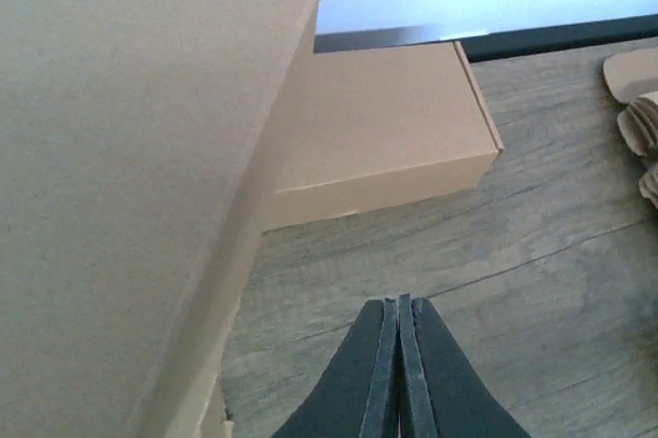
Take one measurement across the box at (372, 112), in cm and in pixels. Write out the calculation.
Actual span ≈ 10.4 cm
Edge pixels: (361, 51), (389, 206)
Apparent span = √((389 − 361)² + (206 − 51)²) = 158 px
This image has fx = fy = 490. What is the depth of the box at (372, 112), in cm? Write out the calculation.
Distance from the camera = focal length × actual span / apparent span = 490 × 10.4 / 158 = 32.3 cm
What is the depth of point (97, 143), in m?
0.117
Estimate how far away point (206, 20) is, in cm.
14.1
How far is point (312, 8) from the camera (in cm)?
15.5
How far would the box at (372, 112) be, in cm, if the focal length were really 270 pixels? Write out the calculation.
Distance from the camera = focal length × actual span / apparent span = 270 × 10.4 / 158 = 17.8 cm
